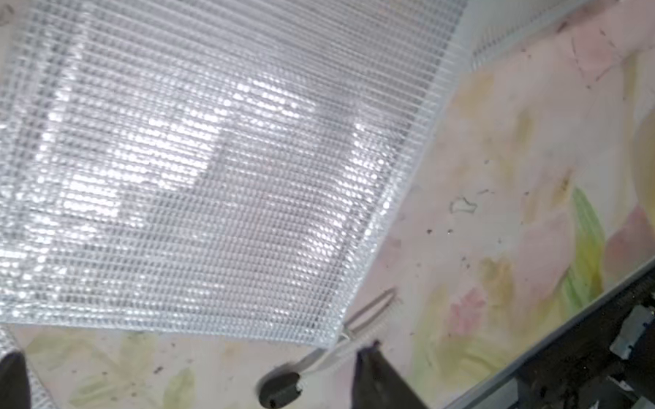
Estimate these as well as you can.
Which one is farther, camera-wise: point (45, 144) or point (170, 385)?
Point (170, 385)
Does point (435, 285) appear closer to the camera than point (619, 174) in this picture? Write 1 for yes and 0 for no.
1
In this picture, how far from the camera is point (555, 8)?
9.7 in
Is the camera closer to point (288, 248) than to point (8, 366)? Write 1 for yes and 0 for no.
0
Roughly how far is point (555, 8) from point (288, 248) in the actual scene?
6.2 in
